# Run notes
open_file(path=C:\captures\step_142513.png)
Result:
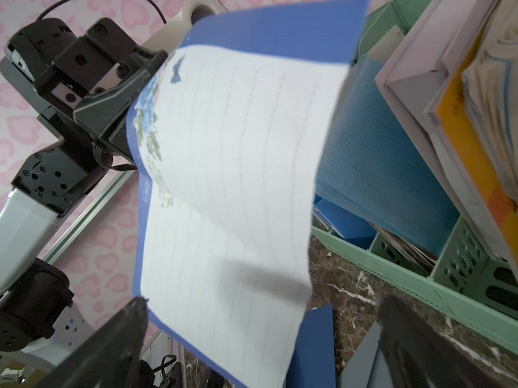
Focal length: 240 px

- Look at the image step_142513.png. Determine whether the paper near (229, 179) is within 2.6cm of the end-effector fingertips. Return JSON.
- {"value": false}
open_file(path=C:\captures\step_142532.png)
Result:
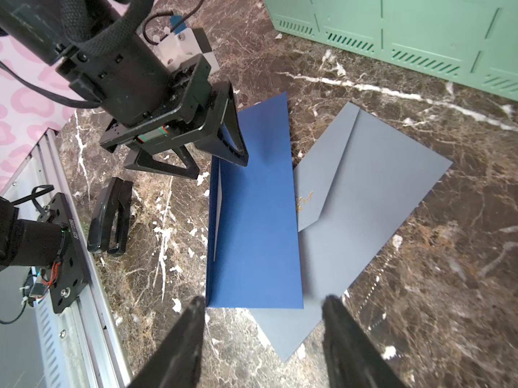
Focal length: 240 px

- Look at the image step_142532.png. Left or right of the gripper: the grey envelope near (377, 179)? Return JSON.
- {"value": "right"}
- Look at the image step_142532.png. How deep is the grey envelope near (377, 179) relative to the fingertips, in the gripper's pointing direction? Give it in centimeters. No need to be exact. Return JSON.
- {"value_cm": 14}
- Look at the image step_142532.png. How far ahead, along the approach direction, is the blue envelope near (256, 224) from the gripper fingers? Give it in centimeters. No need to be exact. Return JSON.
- {"value_cm": 15}
